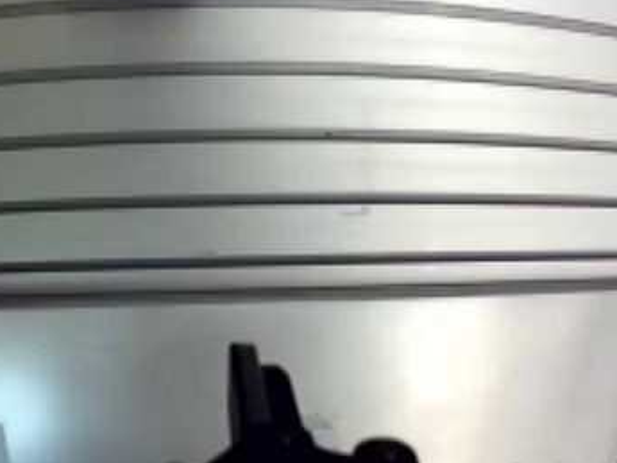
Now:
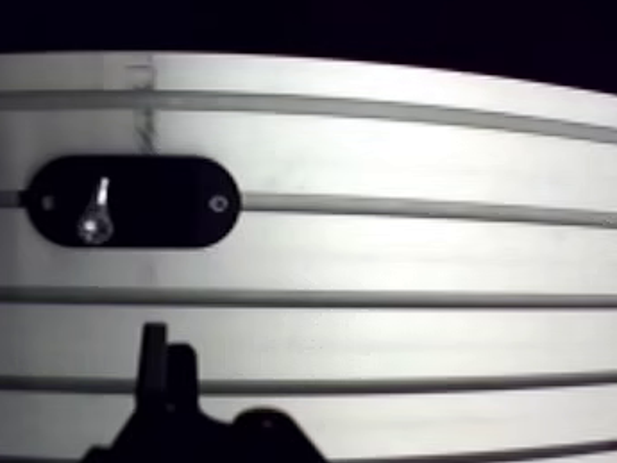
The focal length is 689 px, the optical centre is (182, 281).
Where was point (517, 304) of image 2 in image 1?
[603, 34]
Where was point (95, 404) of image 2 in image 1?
[334, 83]
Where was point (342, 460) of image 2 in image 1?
[499, 136]
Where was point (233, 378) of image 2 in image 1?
[428, 64]
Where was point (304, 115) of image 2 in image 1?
out of view
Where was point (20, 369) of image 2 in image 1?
[281, 56]
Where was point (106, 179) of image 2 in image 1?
out of view
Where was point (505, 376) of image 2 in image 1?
[599, 85]
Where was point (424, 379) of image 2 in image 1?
[548, 80]
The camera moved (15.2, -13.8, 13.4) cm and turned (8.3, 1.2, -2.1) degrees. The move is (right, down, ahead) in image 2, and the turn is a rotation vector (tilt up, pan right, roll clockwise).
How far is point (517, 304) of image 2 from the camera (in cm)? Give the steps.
In image 1: (603, 34)
Lens distortion: too large to triangulate
Depth: about 36.4 cm
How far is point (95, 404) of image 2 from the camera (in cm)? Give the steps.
In image 1: (334, 83)
Lens distortion: too large to triangulate
Depth: about 36.7 cm
